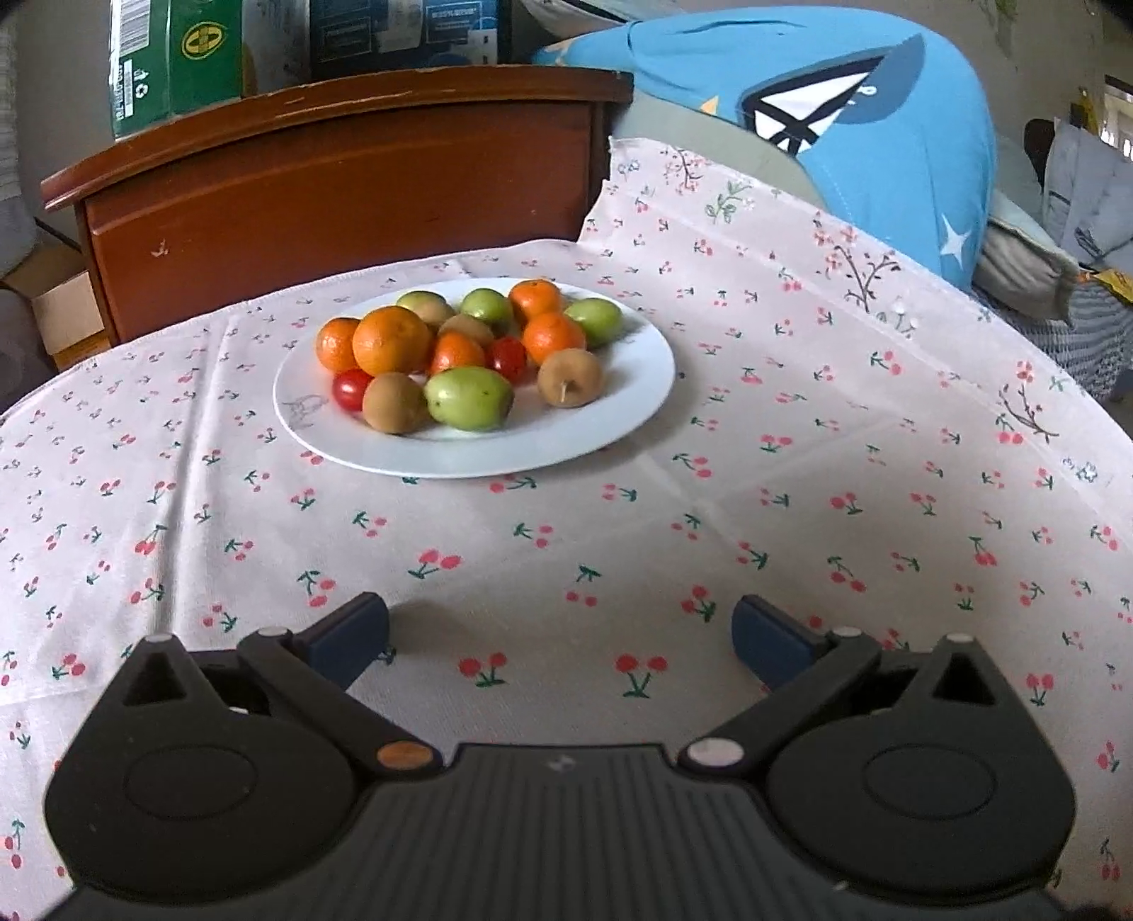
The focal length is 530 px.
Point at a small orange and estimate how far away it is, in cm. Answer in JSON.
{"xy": [549, 334], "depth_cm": 24.4}
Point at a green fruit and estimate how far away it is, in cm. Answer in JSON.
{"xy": [466, 397], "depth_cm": 20.7}
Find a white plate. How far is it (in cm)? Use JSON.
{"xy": [537, 436], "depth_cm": 21.4}
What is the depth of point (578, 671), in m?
0.14
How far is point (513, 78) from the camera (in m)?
0.32
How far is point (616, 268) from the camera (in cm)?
40.1
